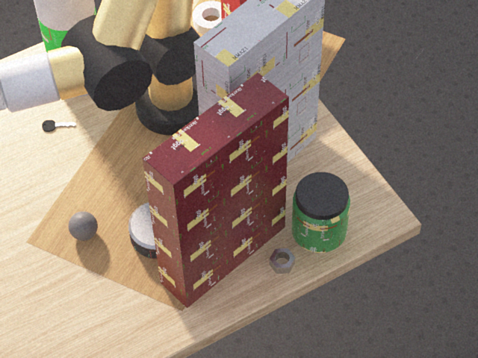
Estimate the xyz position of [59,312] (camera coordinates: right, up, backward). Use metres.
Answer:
(-0.252, -0.188, -1.564)

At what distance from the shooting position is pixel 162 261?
1.521 m

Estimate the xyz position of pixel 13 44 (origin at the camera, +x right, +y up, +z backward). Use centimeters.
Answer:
(-57.8, 34.5, -285.3)

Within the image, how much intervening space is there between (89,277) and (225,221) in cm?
24.3

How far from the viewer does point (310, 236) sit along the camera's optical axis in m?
1.576

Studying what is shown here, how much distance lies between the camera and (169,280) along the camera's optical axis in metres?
1.550

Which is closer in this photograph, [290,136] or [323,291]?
[290,136]

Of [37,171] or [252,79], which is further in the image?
[37,171]

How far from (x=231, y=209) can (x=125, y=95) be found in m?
0.207

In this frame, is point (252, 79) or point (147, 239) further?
point (147, 239)

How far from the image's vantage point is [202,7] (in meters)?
1.872

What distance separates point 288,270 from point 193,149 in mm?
319

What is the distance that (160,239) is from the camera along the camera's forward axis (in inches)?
57.99

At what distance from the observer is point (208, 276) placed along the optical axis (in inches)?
60.99

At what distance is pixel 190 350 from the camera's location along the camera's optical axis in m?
1.543

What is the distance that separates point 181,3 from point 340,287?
1.044 metres

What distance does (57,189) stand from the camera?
5.533 ft
